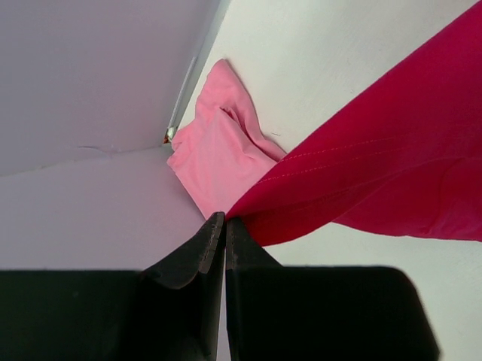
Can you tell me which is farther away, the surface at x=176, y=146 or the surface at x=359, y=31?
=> the surface at x=176, y=146
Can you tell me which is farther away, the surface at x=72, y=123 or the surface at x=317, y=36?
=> the surface at x=72, y=123
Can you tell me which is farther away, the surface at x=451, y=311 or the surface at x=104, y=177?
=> the surface at x=104, y=177
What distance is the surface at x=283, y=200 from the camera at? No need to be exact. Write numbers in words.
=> one hundred forty millimetres
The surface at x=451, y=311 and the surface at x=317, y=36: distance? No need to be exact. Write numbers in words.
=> three hundred ninety-three millimetres
